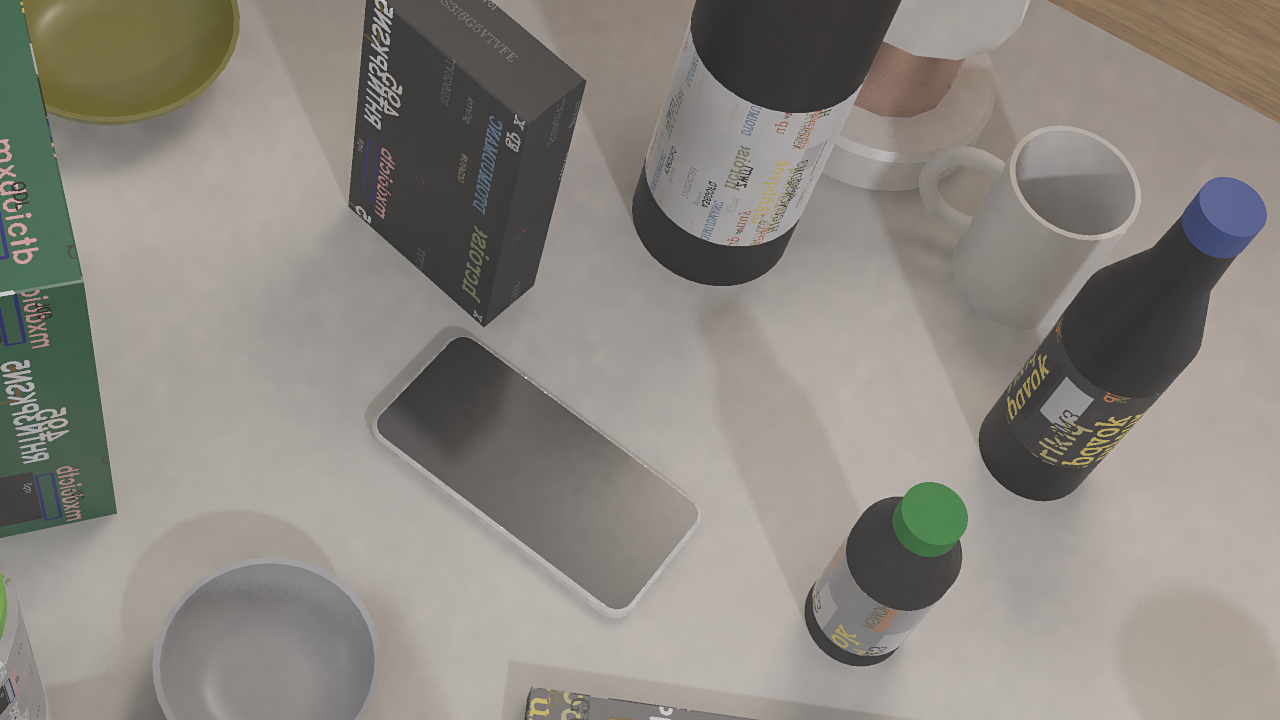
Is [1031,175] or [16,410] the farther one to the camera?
[1031,175]

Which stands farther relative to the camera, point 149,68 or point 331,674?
point 149,68

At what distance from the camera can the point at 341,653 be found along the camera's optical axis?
847 mm

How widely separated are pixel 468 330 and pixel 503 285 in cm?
3.6

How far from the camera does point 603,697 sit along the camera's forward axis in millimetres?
853

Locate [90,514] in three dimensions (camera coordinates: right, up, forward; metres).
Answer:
(-0.254, -0.071, 0.860)

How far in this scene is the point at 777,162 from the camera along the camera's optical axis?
89.4 centimetres

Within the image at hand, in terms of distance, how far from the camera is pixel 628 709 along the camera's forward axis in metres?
0.851

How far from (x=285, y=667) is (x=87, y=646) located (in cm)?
8.8

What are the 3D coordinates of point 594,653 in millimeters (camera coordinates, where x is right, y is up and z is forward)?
(-21, -139, 879)

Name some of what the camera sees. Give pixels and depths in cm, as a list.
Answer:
- phone (537,475): 90.9 cm
- mug (1017,243): 95.9 cm

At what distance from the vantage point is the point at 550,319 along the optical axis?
96.3cm

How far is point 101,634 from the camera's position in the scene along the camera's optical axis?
0.840 m

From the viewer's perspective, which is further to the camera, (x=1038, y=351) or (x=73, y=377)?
(x=1038, y=351)

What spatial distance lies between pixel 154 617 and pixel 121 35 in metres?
0.330

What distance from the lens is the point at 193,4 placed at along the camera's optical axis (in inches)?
39.47

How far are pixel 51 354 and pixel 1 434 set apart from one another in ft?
0.209

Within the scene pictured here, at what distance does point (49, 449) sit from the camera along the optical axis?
793 mm
